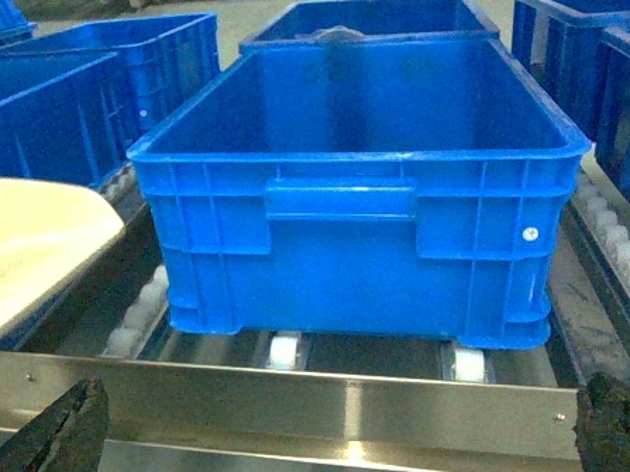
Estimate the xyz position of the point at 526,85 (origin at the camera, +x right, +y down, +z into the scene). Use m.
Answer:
(0.191, -0.137, 0.525)

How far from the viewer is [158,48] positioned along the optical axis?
916 mm

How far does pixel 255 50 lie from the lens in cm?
77.2

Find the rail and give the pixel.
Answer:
(286, 409)

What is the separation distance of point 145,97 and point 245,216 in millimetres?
576

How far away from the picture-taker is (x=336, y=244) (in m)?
0.418

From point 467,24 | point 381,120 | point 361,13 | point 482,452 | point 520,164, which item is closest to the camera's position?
point 520,164

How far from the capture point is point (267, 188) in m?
0.391

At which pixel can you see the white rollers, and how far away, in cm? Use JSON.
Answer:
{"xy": [282, 351], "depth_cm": 46.3}

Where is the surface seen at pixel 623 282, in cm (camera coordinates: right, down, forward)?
(29.7, 4.5, 55.8)

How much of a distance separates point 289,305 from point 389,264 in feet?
0.299

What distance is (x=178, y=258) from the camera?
450mm

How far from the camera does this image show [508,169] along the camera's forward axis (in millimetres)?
374

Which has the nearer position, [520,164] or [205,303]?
[520,164]

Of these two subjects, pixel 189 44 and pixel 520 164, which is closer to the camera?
pixel 520 164

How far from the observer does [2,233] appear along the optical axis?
36.6 cm

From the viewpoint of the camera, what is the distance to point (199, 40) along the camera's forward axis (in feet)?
3.566

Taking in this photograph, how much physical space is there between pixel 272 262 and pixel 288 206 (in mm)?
62

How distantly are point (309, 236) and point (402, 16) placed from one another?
0.800 m
